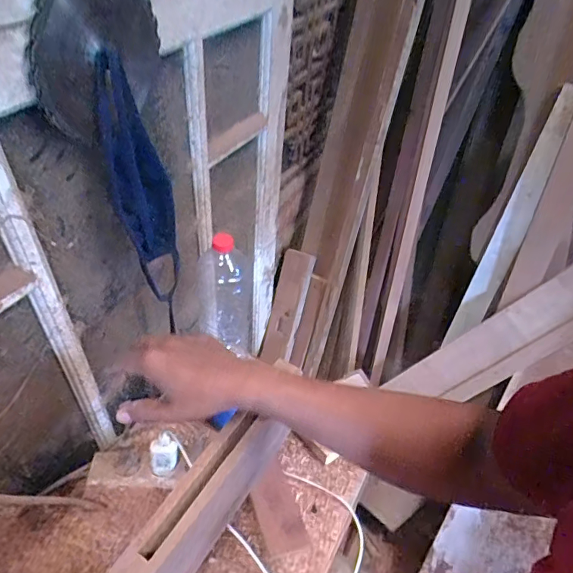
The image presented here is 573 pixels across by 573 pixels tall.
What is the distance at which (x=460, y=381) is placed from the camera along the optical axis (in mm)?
1241

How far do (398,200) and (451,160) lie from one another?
17.5cm

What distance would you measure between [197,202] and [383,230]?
2.321ft

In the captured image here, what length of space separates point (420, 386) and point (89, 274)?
0.953 m

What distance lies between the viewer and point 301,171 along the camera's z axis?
1.270 m

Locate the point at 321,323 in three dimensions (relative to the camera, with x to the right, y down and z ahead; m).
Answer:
(0.109, 0.114, 1.414)

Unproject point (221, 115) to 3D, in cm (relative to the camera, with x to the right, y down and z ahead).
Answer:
(-10.6, -28.0, 75.5)

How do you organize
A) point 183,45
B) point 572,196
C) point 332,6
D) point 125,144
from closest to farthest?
point 125,144 < point 183,45 < point 332,6 < point 572,196

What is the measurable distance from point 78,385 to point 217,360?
36.3 centimetres

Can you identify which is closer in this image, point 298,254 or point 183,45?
point 183,45

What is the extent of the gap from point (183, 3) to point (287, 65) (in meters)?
0.353

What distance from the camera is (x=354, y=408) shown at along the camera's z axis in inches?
16.09

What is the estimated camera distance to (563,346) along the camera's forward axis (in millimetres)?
1143

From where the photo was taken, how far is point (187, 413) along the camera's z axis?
0.418 metres

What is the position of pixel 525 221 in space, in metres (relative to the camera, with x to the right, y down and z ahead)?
(0.618, -0.169, 1.190)

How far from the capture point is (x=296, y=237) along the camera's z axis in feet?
4.619

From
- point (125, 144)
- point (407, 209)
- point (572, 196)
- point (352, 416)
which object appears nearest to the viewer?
point (352, 416)

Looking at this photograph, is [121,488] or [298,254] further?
[298,254]

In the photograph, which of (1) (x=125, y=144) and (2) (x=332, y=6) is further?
(2) (x=332, y=6)

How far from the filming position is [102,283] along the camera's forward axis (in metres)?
0.663

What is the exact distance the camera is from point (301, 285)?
4.420 feet

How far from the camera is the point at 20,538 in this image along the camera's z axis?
0.604 m

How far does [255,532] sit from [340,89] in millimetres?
1063
